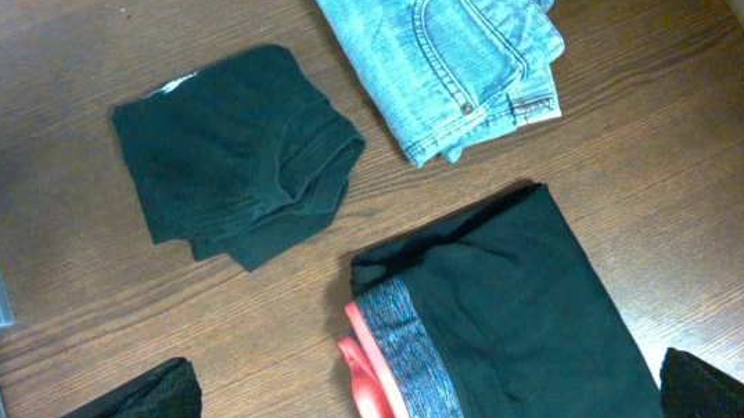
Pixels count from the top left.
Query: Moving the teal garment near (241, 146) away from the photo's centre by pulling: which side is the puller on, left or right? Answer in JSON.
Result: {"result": "left"}
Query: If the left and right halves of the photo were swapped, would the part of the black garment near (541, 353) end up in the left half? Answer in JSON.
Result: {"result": "yes"}
